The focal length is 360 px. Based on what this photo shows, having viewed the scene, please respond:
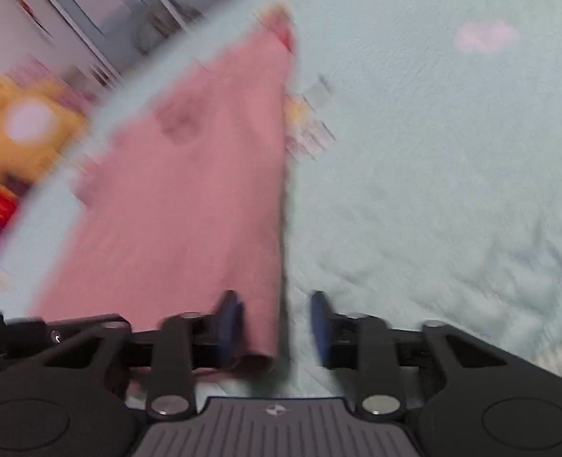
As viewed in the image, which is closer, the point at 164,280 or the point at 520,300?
the point at 520,300

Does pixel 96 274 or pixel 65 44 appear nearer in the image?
pixel 96 274

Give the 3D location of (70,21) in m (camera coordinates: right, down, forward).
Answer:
(-1.606, -1.557, 2.040)

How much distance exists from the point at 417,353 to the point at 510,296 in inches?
2.55

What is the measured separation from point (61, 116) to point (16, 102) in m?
0.231

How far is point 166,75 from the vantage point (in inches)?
37.02

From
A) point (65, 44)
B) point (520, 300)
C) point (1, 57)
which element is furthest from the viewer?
point (65, 44)

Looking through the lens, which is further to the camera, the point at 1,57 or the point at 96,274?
the point at 1,57

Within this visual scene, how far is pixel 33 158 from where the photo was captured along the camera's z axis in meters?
1.141

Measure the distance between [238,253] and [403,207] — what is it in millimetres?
94

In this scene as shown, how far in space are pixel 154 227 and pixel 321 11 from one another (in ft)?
1.465

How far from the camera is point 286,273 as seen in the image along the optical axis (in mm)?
193

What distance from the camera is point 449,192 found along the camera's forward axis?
162 mm

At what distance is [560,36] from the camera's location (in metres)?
0.172

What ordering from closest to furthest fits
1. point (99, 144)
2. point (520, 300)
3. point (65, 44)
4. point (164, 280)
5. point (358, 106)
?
point (520, 300) → point (164, 280) → point (358, 106) → point (99, 144) → point (65, 44)

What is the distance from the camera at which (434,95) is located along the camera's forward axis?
214mm

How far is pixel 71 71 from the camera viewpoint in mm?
2013

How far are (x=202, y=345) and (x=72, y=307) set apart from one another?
306mm

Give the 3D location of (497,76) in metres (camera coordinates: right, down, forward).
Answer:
(0.143, -0.099, 0.189)

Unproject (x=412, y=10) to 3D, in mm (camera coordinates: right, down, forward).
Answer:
(149, -244, 329)

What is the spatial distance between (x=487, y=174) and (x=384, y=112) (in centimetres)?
10.3

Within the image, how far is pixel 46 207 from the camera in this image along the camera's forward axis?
816 mm

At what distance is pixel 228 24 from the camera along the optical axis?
0.965 m
